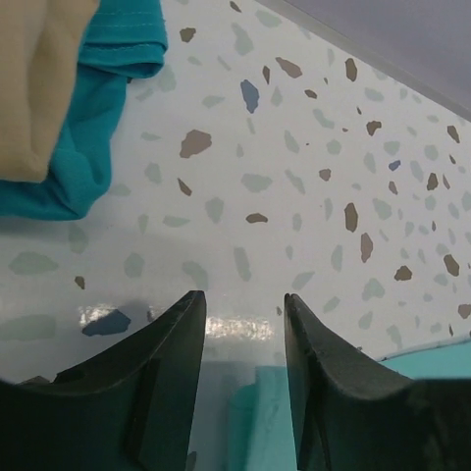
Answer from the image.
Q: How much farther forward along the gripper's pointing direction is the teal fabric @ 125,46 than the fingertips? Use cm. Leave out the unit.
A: 10.3
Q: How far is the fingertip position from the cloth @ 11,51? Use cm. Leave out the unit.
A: 10.6
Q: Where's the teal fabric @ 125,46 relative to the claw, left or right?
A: left
